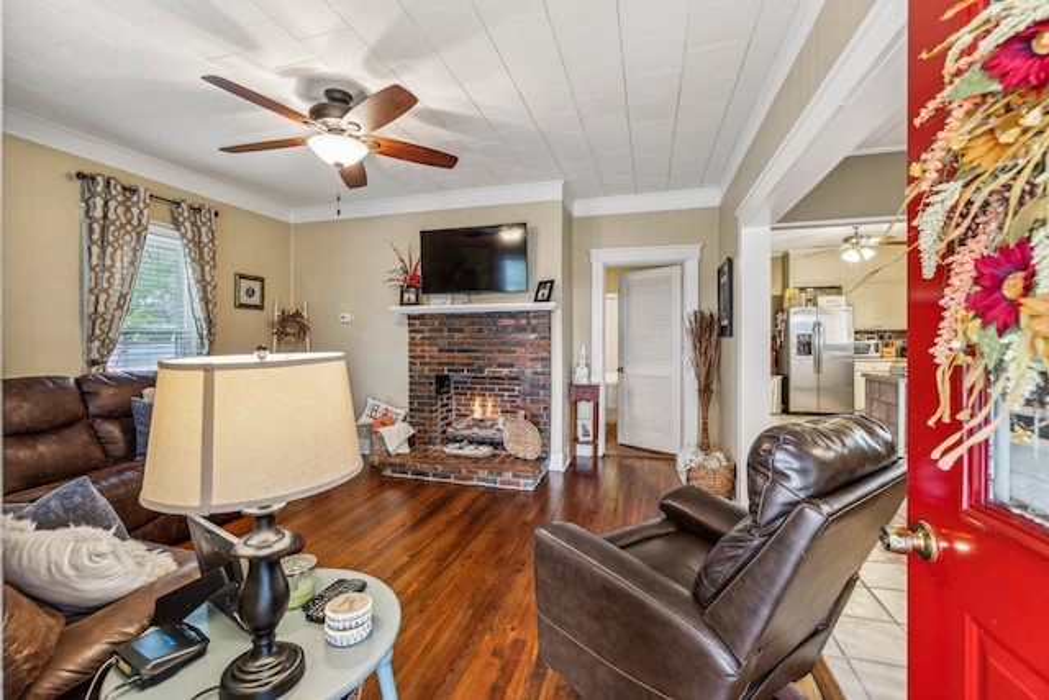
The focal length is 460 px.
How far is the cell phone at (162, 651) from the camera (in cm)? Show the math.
Edges: (125, 678), (201, 630)
Physical span parallel to the image plane ≈ 20.7 cm
Span in pixels = √((201 - 125)² + (678 - 630)²) = 90 px
Depth = focal length × physical span / span in pixels = 460 × 20.7 / 90 = 105.8 cm
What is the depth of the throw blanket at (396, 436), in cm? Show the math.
Edges: (378, 430), (415, 430)
Physical span parallel to the image plane ≈ 33.9 cm
Span in pixels = 415 - 378 = 37 px
Depth = focal length × physical span / span in pixels = 460 × 33.9 / 37 = 421.5 cm
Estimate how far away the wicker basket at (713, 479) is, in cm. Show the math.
Edges: (686, 479), (735, 479)
Physical span parallel to the image plane ≈ 35.6 cm
Span in pixels = 735 - 686 = 49 px
Depth = focal length × physical span / span in pixels = 460 × 35.6 / 49 = 334.2 cm
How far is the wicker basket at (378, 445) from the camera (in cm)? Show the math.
Edges: (378, 430), (377, 466)
Physical span parallel to the image plane ≈ 32.8 cm
Span in pixels = √((378 - 377)² + (466 - 430)²) = 36 px
Depth = focal length × physical span / span in pixels = 460 × 32.8 / 36 = 419.1 cm
